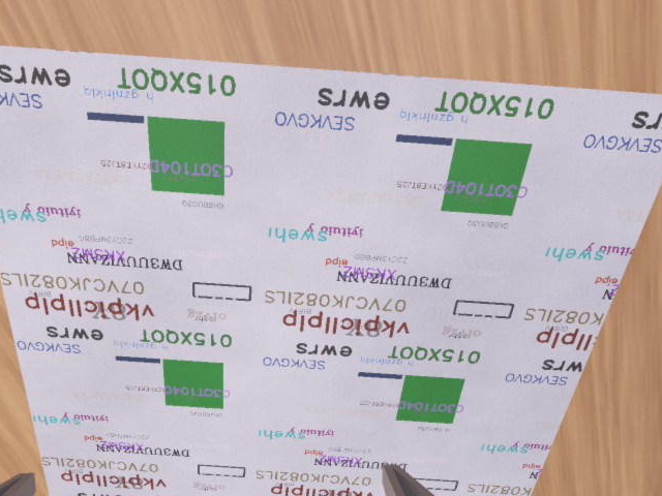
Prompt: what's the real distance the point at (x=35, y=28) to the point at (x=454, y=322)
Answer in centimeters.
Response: 15.9

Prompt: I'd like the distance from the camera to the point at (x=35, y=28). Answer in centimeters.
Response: 14.0

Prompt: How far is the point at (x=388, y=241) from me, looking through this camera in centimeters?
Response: 17.5

